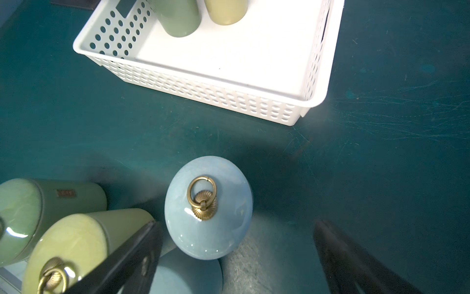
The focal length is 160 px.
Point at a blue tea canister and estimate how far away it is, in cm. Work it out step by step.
Position in the image: (209, 196)
Edges: (165, 201), (251, 214)
Span in the image = √((251 − 165)² + (214 − 201)²) = 87 px
Physical span ≈ 8.1 cm
Depth = focal length × physical span ÷ span in the image = 160 × 8.1 ÷ 87 = 14.9 cm
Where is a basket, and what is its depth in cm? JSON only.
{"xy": [253, 67], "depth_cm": 28.6}
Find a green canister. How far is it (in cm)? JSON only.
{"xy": [41, 196], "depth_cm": 17.4}
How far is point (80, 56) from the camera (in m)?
0.34
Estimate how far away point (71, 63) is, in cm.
33.8
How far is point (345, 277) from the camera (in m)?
0.07
